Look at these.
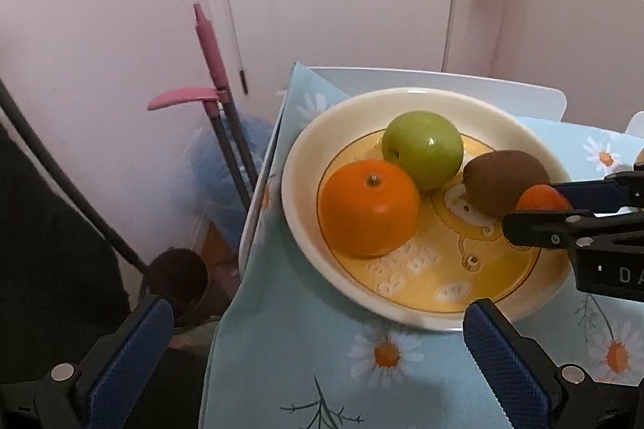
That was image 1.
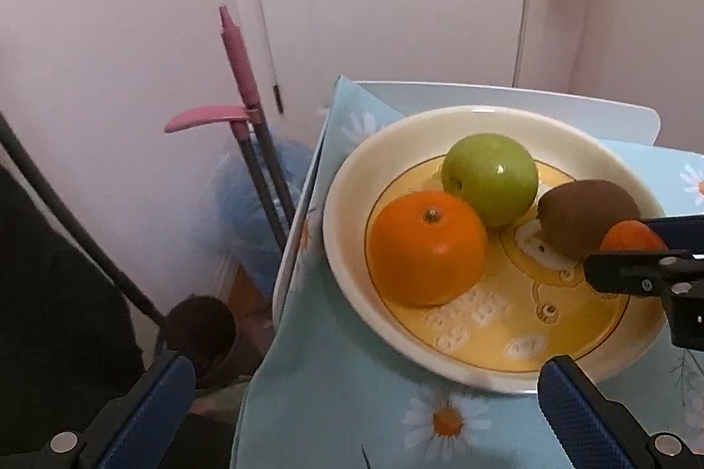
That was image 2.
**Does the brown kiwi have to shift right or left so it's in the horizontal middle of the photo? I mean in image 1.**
left

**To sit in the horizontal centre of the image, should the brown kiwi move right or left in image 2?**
left

